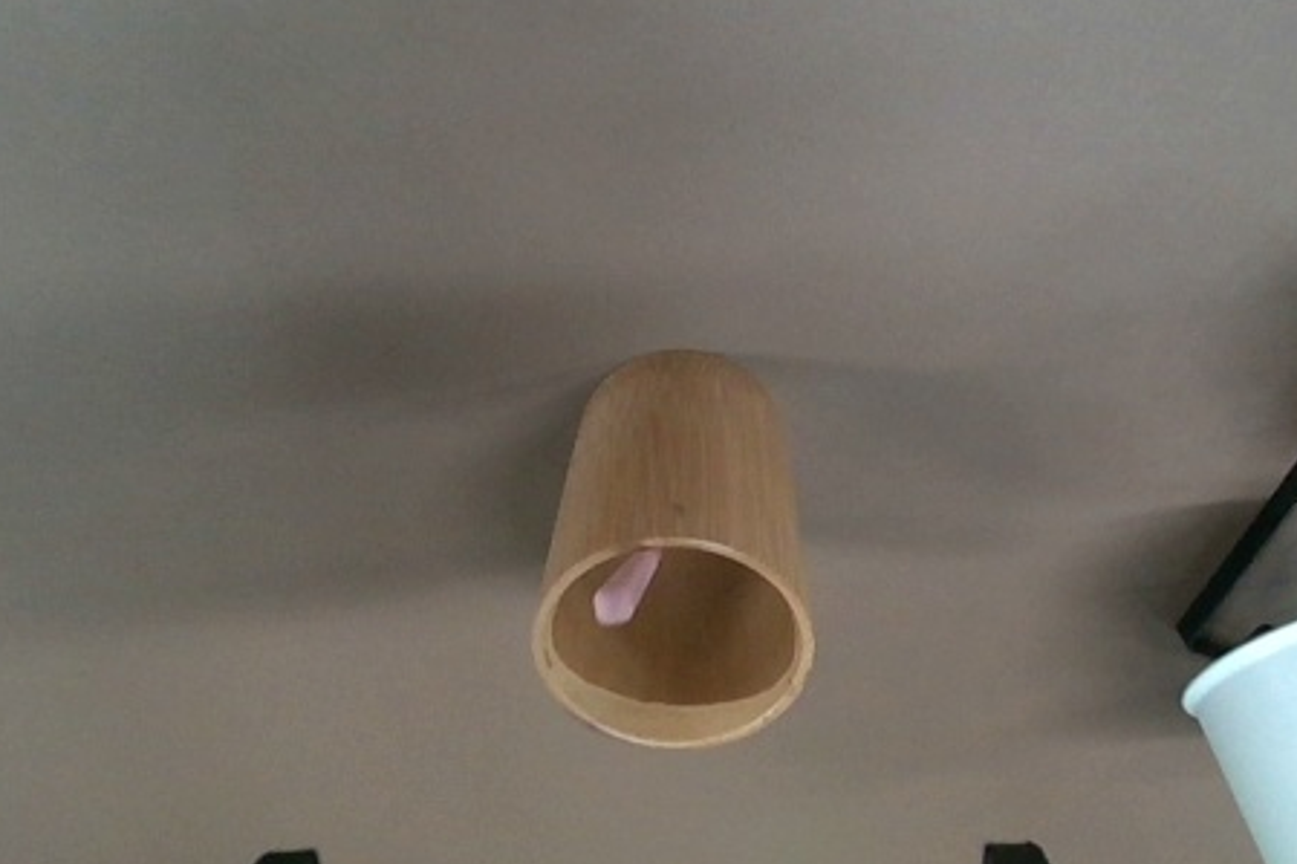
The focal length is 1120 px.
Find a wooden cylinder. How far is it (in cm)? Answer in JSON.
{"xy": [677, 475], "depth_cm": 34.4}
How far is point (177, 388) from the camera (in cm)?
42.3
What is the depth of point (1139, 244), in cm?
40.2
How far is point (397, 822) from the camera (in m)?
0.540
